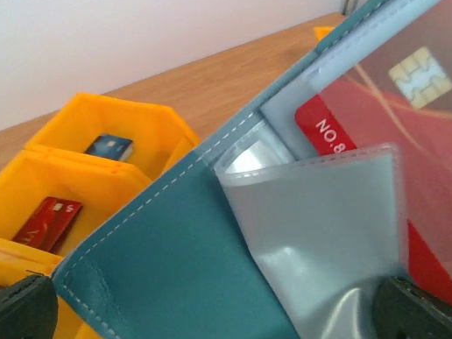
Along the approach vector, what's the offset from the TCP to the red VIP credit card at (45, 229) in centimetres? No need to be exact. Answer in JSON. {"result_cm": 26}
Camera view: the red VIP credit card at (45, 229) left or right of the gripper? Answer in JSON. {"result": "left"}
